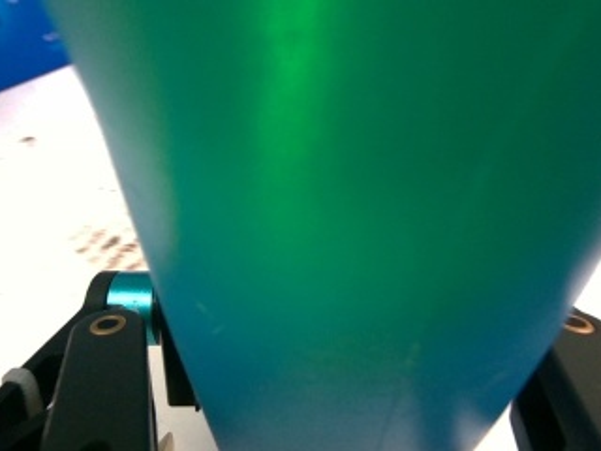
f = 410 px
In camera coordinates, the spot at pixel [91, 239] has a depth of 22.2 cm.
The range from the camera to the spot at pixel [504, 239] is 4.3 cm.
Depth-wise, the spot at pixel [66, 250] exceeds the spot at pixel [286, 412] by 15.1 cm.
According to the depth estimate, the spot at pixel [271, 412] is 6.6 cm from the camera.
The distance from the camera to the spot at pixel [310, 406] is 6.3 cm.
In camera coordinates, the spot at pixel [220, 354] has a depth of 5.9 cm.
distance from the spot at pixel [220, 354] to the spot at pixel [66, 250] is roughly 19.6 cm
